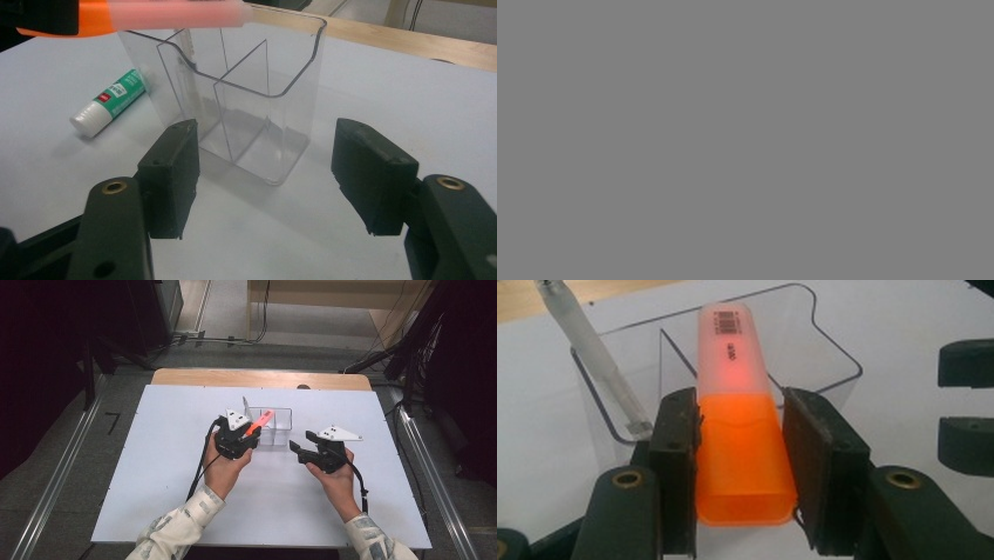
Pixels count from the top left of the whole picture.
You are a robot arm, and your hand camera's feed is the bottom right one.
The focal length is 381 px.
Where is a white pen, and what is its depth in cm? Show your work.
Location: (585, 336)
Endpoints: (573, 353), (599, 337)
Span in pixels = sqrt((599 - 573)^2 + (353 - 337)^2) = 31 px
Actual span: about 1.2 cm
Distance from the camera = focal length * actual span / span in pixels = 381 * 1.2 / 31 = 14.7 cm
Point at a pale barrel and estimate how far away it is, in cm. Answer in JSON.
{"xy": [728, 354], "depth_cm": 11.4}
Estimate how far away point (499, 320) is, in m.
0.352
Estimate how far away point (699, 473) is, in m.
0.084
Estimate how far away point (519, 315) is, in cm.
35.8
